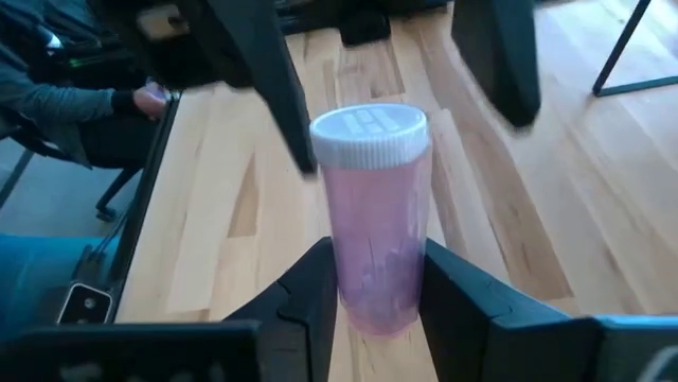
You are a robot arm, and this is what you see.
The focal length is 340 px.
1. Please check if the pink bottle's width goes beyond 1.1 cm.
Yes.
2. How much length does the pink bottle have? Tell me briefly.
6.2 cm.
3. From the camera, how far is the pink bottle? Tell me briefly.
Around 7.0 cm.
